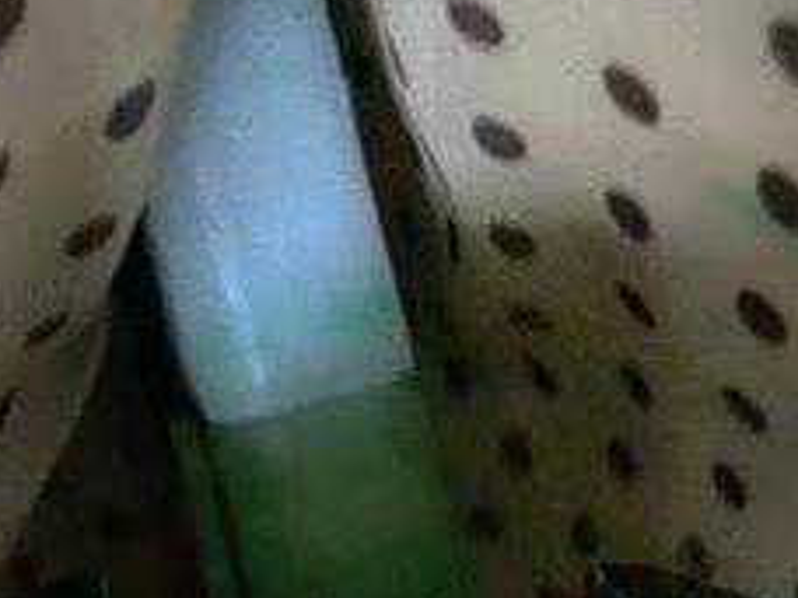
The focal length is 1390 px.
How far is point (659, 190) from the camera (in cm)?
9.3
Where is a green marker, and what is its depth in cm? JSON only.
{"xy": [327, 557], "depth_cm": 11.9}
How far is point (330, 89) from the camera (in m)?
0.113
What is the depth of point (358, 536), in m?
0.119
